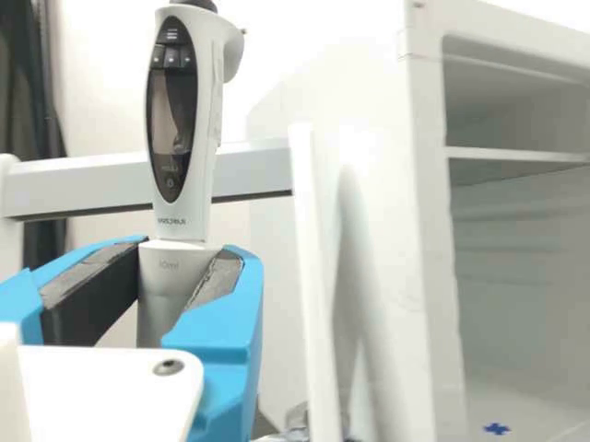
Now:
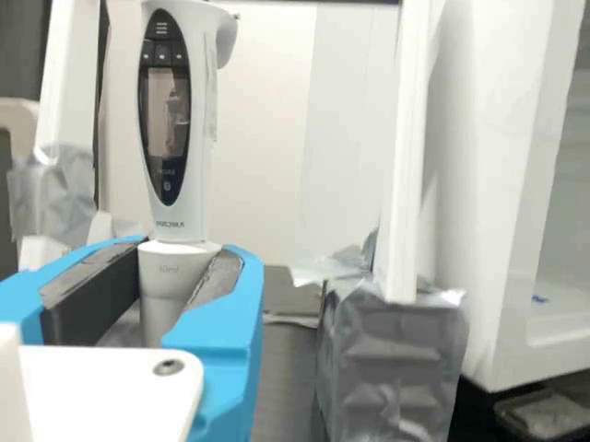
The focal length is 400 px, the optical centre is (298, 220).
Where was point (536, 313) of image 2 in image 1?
out of view
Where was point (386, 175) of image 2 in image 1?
[305, 359]
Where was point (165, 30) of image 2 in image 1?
moved
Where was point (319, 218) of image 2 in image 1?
[275, 360]
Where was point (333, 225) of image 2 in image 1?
[287, 370]
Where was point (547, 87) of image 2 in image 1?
[430, 267]
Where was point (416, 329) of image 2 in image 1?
out of view
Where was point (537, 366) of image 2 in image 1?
out of view
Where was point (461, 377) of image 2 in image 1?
out of view
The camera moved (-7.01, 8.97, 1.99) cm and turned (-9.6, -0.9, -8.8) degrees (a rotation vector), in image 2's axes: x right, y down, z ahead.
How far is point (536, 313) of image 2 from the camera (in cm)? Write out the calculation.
In image 1: out of view, so can't triangulate
Estimated depth: about 38.9 cm
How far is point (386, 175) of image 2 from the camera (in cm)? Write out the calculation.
In image 1: (305, 359)
Lens distortion: small
Corrected for the turn = (305, 359) rotated by (9.6, 0.9, 8.8) degrees = (295, 288)
Disparity in y = 288 - 175 = 113 px
Pixels from centre = 288 - 220 = 68 px
Depth = (focal length * move down - pixels from centre * move ahead) / disparity = (400 * 8.97 - 68 * 1.99) / 113 = (3588 - 135.32) / 113 = 3452.68 / 113 = 30.6 cm
